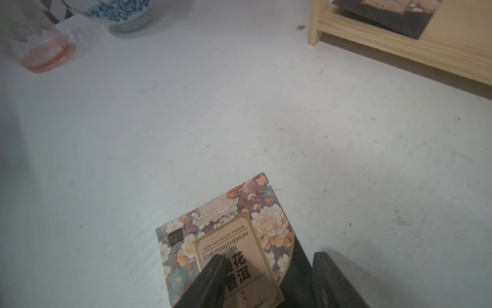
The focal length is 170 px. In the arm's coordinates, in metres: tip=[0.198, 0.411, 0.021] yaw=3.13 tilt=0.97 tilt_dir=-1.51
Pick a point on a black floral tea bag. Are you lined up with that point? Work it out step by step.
Black floral tea bag: at (231, 226)
Spot straight below the gripper: (258, 258)
Offset right in the image ≈ -0.017 m
Offset up in the image ≈ 0.017 m
Image right, in the arm's axes = (cos(yaw), sin(yaw)) = (cos(3.13), sin(3.13)) = (-1.000, 0.012)
Image up, in the arm's axes = (-sin(yaw), cos(yaw)) = (-0.012, -1.000)
Move = offset right * image right + offset up * image up = -0.017 * (-1.000, 0.012) + 0.017 * (-0.012, -1.000) = (0.017, -0.017) m
Target = tip + move = (0.198, 0.411) + (0.017, -0.017) = (0.215, 0.394) m
Distance to move = sqrt(0.017^2 + (-0.017)^2) = 0.024 m
Lined up (within 0.02 m)? 0.024 >= 0.02, so no
